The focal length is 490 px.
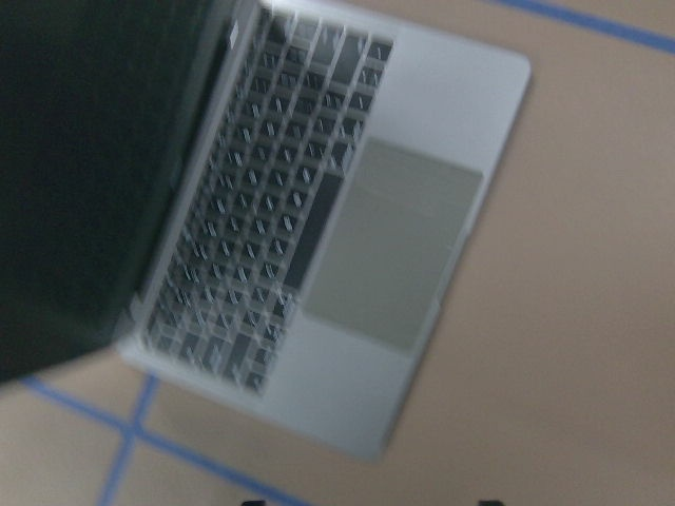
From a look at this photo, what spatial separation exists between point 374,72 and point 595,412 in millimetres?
277

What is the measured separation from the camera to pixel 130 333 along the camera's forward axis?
0.365 meters

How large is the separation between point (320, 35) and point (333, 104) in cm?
5.0

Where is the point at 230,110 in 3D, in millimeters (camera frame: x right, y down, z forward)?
(-76, -103, 349)

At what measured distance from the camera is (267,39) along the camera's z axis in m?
0.346

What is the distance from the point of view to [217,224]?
0.352 metres

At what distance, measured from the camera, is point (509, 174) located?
337 mm

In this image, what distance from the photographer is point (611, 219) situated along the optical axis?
32.9cm

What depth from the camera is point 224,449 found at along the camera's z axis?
36.2 centimetres

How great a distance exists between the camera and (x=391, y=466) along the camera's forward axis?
347mm

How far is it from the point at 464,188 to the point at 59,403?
1.139 ft

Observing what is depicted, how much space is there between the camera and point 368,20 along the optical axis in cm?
34.1

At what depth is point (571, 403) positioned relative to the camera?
33.2 cm

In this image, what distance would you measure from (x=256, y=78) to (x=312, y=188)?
8.8 centimetres

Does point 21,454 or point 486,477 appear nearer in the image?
point 486,477

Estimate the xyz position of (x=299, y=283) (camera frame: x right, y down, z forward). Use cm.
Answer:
(-2.7, 2.0, 34.7)

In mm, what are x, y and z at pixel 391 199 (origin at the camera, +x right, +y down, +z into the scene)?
(38, -38, 339)

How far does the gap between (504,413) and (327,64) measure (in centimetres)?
27.2

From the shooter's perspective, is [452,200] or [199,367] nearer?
[452,200]

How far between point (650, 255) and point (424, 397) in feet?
0.588

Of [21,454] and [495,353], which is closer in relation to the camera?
[495,353]
